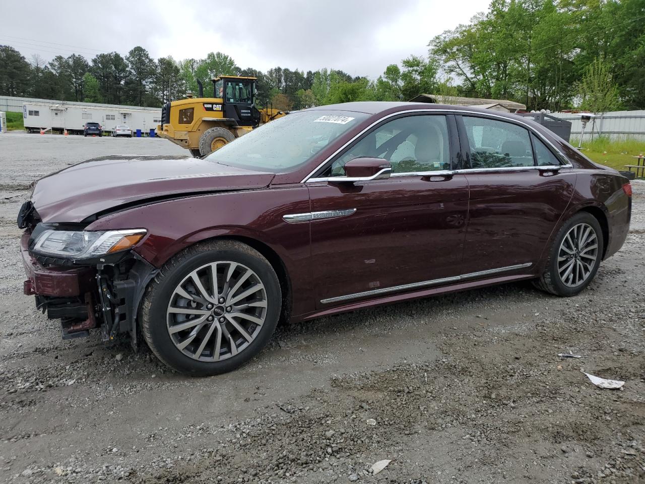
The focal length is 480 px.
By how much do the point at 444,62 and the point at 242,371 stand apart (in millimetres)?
73712

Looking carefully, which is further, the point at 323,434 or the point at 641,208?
the point at 641,208

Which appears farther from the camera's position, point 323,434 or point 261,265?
point 261,265

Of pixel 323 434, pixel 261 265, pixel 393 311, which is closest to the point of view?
pixel 323 434

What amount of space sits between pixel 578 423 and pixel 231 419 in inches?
71.6

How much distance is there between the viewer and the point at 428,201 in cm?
345

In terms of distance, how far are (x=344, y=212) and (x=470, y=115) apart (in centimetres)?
153

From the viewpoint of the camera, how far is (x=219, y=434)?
235 cm

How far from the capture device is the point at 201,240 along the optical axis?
8.82 feet

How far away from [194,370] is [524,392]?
1936 mm

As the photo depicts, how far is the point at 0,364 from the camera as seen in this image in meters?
2.92

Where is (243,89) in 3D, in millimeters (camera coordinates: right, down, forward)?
(-3144, -6057, 19062)

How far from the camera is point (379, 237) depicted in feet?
10.7

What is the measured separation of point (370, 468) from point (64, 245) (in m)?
1.90

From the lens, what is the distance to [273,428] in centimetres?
240

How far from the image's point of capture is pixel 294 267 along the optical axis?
3.01 m

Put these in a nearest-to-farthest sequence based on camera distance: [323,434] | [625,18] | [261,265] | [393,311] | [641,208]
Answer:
[323,434] → [261,265] → [393,311] → [641,208] → [625,18]

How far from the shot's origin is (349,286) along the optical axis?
324cm

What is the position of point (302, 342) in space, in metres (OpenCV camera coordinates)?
(-0.14, 0.71, 3.39)

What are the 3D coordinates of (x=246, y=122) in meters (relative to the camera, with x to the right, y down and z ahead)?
(-3.02, -4.74, 19.02)

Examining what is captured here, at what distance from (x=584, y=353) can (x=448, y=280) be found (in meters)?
1.04

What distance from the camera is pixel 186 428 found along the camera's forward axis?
2.39 m

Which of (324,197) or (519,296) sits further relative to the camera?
(519,296)
